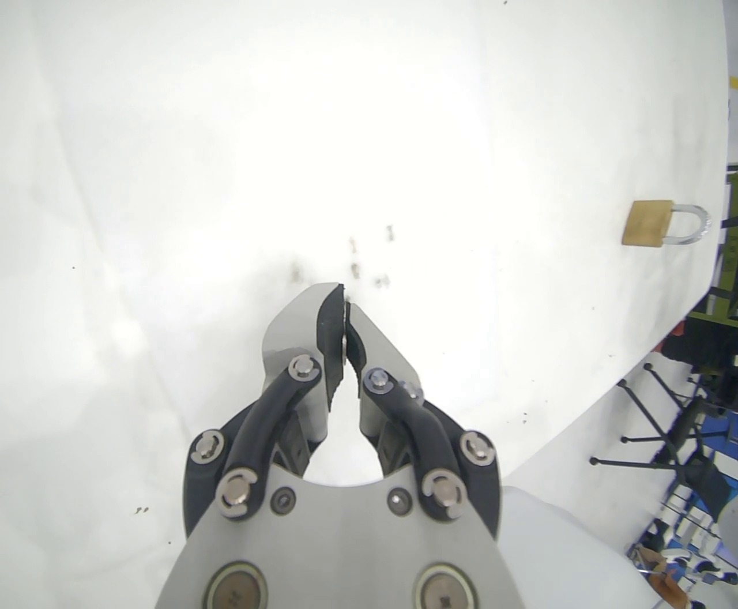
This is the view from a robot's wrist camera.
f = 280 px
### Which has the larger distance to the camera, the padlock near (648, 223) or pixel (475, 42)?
the padlock near (648, 223)

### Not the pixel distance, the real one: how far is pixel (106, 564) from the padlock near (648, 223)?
0.485 m

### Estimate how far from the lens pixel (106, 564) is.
0.134 m

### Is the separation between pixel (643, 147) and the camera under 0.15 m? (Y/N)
N

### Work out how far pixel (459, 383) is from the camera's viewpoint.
0.207 m

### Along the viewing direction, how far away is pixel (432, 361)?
0.190 m

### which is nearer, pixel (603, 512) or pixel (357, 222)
pixel (357, 222)

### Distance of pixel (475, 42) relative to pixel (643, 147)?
0.235 m

